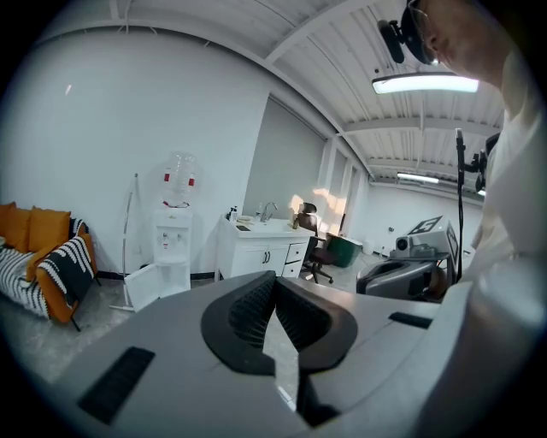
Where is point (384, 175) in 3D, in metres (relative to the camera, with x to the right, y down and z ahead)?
(4.100, -1.494, 3.872)

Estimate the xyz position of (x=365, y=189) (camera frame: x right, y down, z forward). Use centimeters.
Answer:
(324.8, -93.7, 402.8)

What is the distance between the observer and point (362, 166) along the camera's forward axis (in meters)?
3.56

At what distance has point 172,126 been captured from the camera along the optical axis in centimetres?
85.9

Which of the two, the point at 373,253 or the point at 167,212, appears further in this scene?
the point at 373,253

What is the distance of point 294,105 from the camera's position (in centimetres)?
167.7

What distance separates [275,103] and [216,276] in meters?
2.55

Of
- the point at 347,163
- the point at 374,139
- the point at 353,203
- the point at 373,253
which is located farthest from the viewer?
the point at 373,253

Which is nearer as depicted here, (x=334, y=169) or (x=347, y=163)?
(x=334, y=169)

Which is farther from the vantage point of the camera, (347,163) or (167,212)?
(347,163)

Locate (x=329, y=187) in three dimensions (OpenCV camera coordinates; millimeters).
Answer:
(1154, -587, 2565)

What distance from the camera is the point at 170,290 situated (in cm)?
93.3

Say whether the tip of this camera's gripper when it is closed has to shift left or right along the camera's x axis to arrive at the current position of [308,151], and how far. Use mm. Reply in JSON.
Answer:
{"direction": "right", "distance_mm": 632}

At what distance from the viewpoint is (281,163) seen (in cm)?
188.5

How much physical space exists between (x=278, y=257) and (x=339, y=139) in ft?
9.28

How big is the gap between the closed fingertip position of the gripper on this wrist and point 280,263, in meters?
1.36

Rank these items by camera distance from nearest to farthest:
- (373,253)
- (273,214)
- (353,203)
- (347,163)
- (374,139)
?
(273,214)
(374,139)
(347,163)
(353,203)
(373,253)

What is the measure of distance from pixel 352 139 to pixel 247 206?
9.323 feet

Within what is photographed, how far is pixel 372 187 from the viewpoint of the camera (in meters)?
4.26

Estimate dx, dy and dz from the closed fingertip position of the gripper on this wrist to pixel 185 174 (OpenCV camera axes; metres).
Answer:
(-0.719, -0.384, 0.772)

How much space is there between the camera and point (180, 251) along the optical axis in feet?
3.06

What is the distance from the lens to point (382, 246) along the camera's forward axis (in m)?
3.88

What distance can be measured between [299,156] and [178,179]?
6.116 feet

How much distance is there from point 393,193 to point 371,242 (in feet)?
6.59

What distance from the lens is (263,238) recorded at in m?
1.15

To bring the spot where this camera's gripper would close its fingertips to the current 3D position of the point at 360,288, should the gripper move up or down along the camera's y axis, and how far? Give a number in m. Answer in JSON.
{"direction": "down", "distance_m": 0.020}

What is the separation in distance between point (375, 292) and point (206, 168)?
4.672 ft
